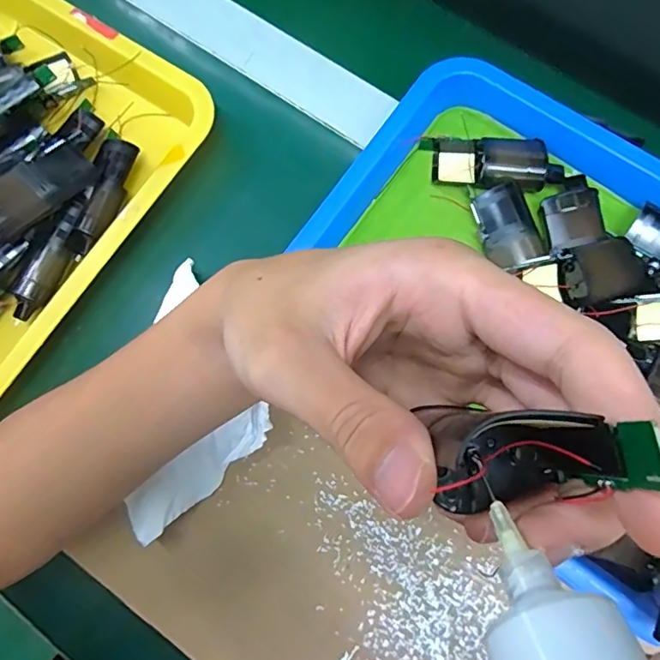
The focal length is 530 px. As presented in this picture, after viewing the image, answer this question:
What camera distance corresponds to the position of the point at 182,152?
0.38 meters

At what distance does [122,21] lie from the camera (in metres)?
0.45

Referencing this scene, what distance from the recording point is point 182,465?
337mm

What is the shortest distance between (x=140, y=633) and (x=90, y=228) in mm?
272

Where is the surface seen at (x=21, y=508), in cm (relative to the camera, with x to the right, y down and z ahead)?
(-15.2, 8.8, 26.2)

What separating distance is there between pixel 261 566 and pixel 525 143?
341mm

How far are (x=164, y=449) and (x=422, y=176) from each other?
26.2cm

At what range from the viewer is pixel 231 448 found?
1.164 ft

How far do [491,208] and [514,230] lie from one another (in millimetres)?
22

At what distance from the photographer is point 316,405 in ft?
0.45

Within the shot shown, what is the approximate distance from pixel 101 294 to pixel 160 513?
15.6 cm

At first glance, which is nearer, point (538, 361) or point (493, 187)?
point (538, 361)

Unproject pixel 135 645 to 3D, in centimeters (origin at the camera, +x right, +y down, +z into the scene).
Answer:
(-12.4, 20.1, 33.8)

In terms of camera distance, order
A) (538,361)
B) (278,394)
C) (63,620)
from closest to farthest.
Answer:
(538,361) < (278,394) < (63,620)

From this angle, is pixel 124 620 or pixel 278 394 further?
pixel 124 620

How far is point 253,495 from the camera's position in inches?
13.78

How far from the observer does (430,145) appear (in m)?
0.39

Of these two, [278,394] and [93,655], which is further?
[93,655]

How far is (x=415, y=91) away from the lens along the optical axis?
0.37m

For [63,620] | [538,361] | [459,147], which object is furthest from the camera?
[459,147]

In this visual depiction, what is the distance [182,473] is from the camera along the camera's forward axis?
33.4 centimetres

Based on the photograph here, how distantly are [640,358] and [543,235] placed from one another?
0.334 ft

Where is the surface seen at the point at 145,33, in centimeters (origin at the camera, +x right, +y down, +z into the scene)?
(-15.3, -24.6, 44.0)
